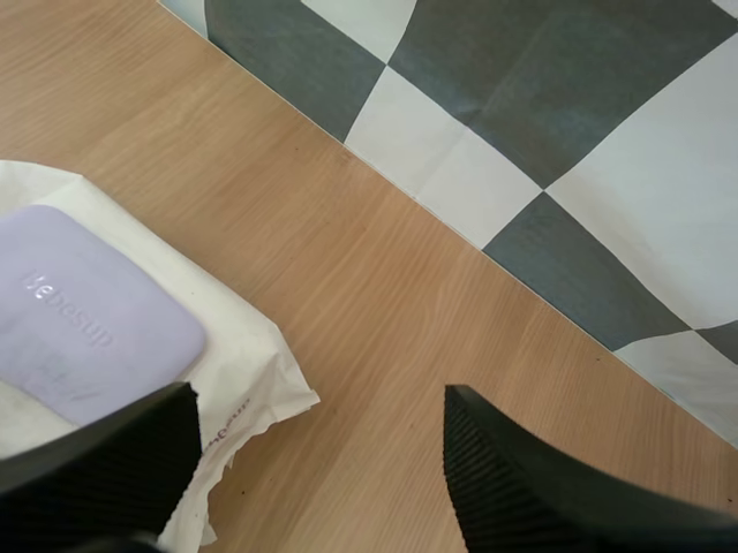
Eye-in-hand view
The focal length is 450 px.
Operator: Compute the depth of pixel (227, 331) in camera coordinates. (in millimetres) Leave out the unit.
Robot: 232
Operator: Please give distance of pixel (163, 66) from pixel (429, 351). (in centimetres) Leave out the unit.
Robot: 31.6
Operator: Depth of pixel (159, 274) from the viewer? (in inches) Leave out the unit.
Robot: 9.0
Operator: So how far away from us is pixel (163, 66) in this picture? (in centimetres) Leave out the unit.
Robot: 36.2
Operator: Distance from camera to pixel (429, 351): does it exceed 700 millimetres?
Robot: no
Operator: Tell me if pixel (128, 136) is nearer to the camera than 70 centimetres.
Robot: yes
